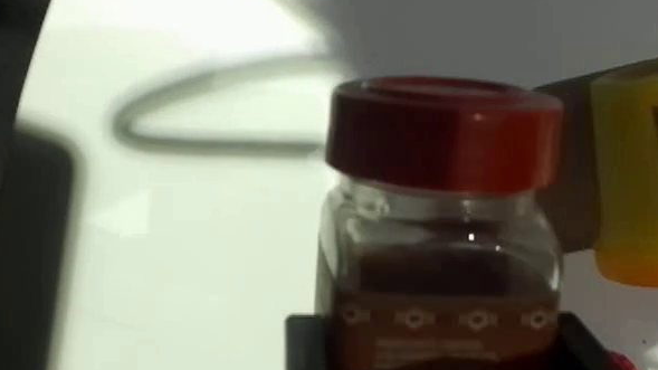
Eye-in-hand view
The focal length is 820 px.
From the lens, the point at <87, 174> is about 0.281 m away.
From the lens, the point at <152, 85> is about 0.268 m away.
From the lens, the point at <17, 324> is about 0.307 m away.
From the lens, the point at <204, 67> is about 0.264 m away.
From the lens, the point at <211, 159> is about 0.275 m away.
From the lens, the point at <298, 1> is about 0.254 m away.
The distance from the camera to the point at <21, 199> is 0.287 m.
